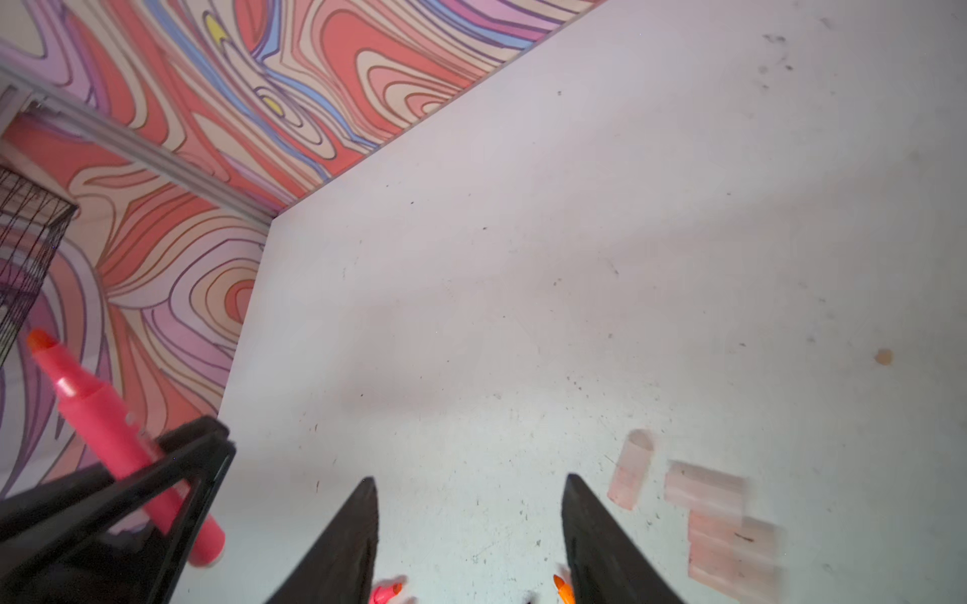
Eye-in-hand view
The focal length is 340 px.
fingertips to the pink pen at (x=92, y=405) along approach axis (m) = 0.036
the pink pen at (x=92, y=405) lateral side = left
